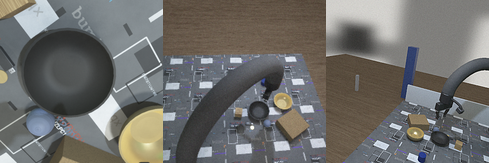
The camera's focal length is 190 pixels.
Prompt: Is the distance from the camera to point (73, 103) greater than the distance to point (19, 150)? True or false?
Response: false

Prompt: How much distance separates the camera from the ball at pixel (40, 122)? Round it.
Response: 26 cm

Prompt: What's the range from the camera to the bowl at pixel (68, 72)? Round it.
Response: 27 cm

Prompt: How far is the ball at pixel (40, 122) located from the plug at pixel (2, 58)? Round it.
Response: 10 cm

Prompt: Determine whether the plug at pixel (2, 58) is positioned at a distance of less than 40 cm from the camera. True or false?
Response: true

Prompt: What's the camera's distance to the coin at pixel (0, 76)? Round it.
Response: 28 cm

